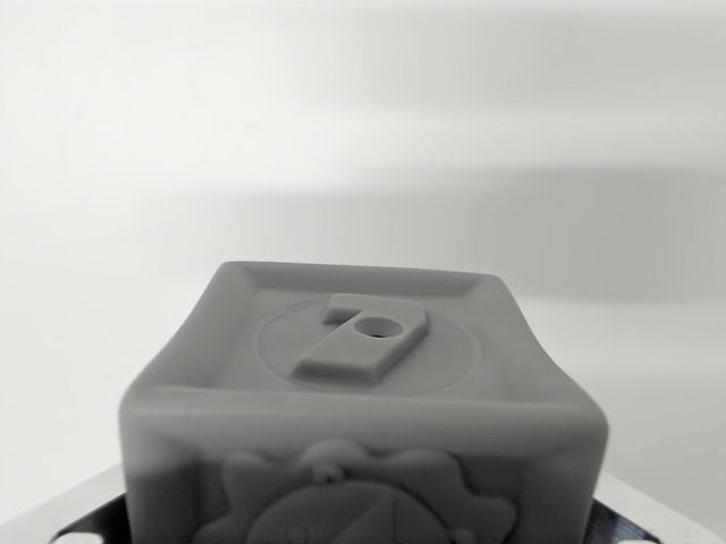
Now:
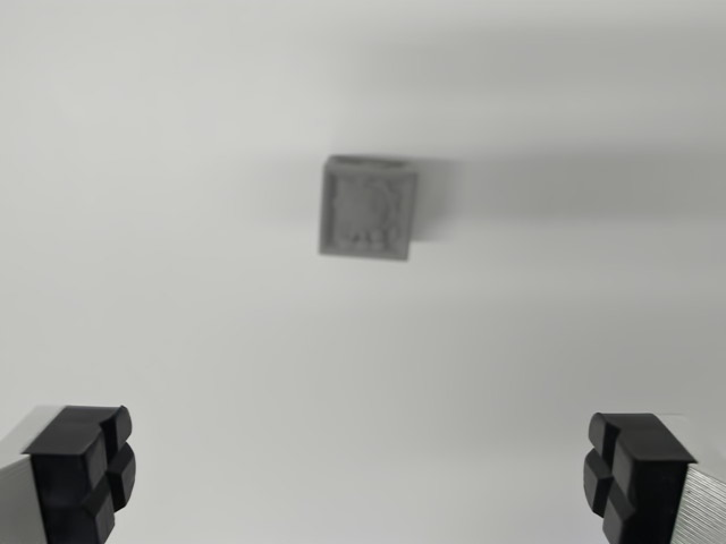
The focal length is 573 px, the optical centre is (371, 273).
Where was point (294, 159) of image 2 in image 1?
[211, 181]
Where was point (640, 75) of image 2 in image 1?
out of view
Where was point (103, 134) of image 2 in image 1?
out of view
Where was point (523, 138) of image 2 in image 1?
[562, 157]
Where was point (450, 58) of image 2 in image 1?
[453, 30]
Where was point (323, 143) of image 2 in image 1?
[255, 158]
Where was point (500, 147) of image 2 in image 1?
[526, 170]
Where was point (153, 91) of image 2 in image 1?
out of view
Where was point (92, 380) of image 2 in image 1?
out of view
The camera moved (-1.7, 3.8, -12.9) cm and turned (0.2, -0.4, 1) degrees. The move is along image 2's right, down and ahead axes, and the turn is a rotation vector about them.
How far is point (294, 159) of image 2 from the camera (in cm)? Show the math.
In image 1: (211, 181)
Lens distortion: small
With the camera's turn undone = (211, 181) rotated by (-0.2, 0.4, -1) degrees = (214, 186)
Shift in x = 214 - 294 = -80 px
Pixels from centre = 214 - 371 = -157 px
Depth = (focal length * move right - pixels from centre * move ahead) / shift = (573 * (-1.7) - (-157) * (-12.9)) / (-80) = (-974.1 - 2025.3) / (-80) = -2999.4 / (-80) = 37.5 cm
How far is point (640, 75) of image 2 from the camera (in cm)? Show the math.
In image 1: out of view, so can't triangulate
Depth by eye ~ 35.9 cm
